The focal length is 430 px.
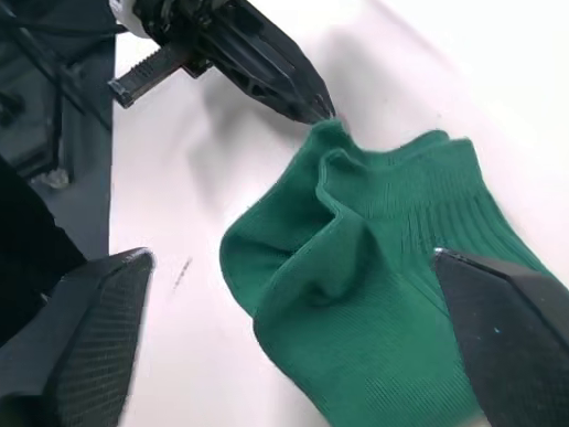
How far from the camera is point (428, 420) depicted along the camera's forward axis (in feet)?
0.442

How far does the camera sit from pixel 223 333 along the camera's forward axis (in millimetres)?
196

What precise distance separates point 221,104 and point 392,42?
0.392 ft

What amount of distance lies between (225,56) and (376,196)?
96 mm

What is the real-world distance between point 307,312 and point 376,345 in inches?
1.06

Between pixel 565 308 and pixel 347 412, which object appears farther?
pixel 347 412

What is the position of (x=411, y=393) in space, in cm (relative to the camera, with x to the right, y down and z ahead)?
(4.0, 5.7, 13.9)

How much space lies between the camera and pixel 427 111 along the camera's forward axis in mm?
231

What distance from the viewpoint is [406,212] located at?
0.179m

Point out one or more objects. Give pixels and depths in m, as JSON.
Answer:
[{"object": "green fabric", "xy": [380, 317], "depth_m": 0.156}]

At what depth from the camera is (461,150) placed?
0.626ft

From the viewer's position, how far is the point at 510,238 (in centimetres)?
16.4

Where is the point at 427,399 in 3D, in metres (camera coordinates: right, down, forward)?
(0.045, 0.058, 0.137)

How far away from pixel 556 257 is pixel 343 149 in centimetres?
9.1

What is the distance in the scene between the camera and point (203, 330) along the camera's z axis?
202mm

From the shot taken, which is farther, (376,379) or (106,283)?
(376,379)

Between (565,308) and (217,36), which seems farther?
(217,36)

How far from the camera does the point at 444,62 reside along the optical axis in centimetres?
24.9
